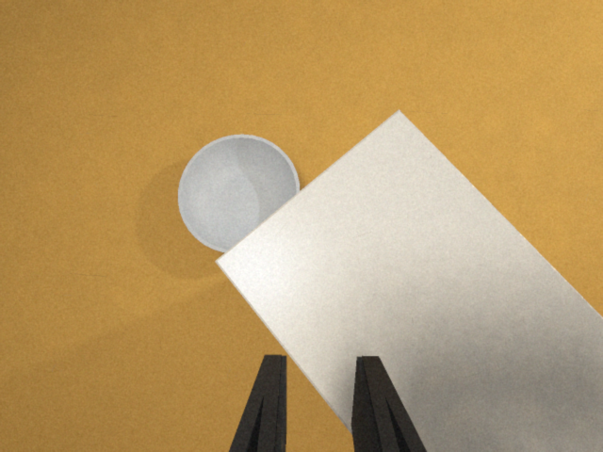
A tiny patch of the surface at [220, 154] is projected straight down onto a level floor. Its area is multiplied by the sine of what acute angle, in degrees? 39
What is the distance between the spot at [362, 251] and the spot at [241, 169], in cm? 24.8
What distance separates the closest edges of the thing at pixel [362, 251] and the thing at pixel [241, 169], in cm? 2.8
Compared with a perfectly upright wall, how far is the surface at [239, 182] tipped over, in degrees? 90
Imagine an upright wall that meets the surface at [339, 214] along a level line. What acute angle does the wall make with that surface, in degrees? 90
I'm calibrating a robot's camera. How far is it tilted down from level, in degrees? 79
